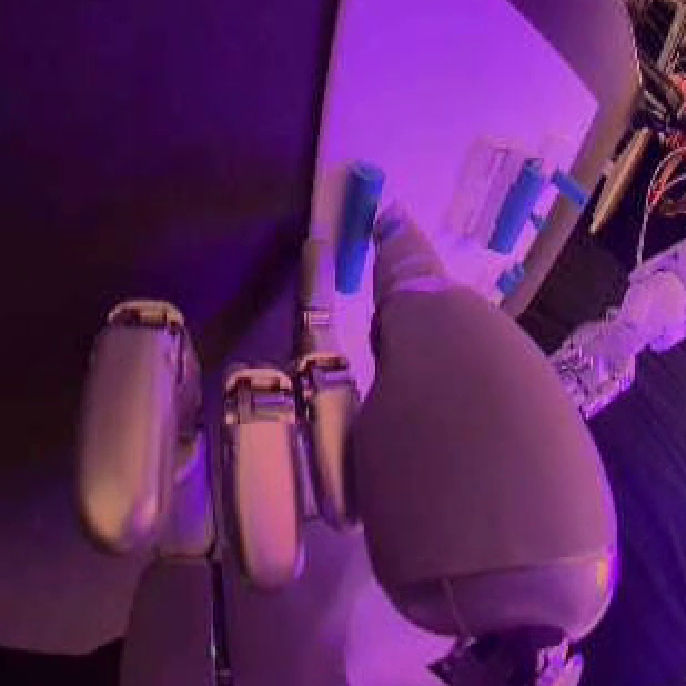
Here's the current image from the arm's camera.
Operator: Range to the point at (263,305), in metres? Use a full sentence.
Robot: The distance from the camera to the point at (263,305) is 0.136 metres.
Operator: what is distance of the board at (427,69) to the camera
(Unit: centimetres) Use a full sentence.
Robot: The board at (427,69) appears at a camera distance of 10.3 centimetres.
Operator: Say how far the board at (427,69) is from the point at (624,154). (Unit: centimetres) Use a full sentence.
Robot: The Euclidean distance from the board at (427,69) to the point at (624,154) measures 181.1 centimetres.
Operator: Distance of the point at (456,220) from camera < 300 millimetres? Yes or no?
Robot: Yes.
